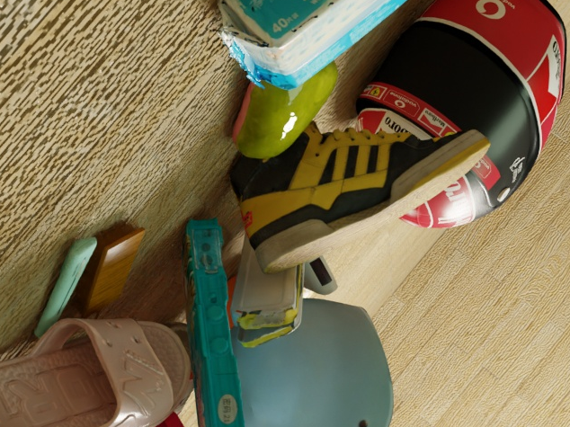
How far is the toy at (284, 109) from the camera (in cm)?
66.5
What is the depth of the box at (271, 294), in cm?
81.9
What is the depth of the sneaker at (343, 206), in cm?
76.2
